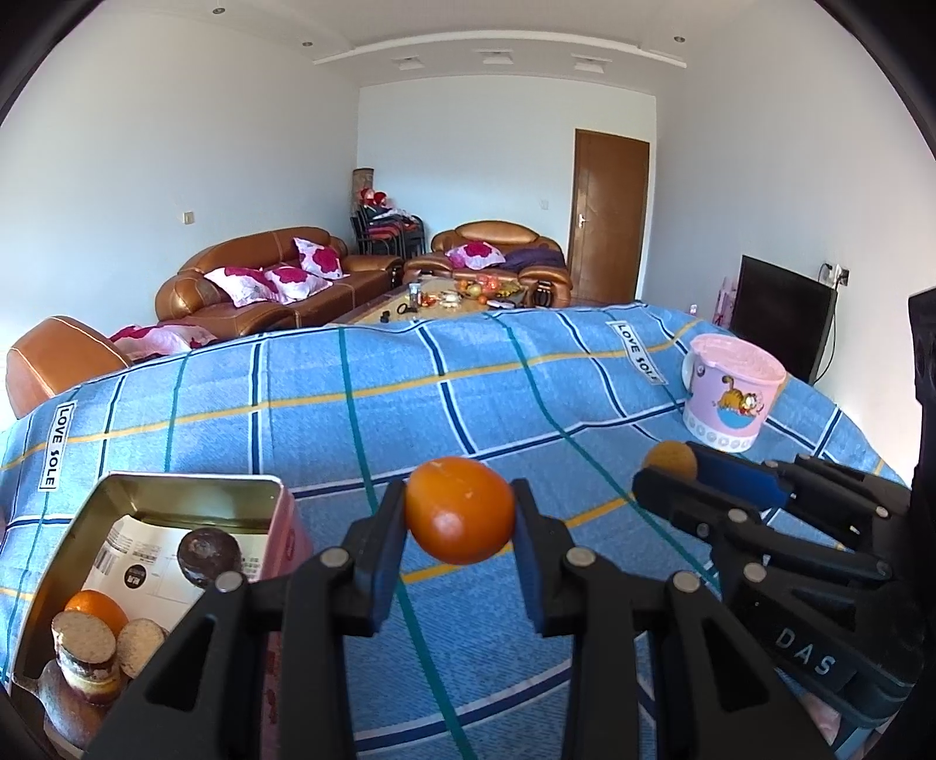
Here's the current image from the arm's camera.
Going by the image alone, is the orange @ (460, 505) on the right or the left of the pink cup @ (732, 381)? Left.
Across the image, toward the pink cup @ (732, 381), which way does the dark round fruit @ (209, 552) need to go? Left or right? Right.
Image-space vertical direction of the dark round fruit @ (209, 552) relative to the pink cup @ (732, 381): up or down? Down.
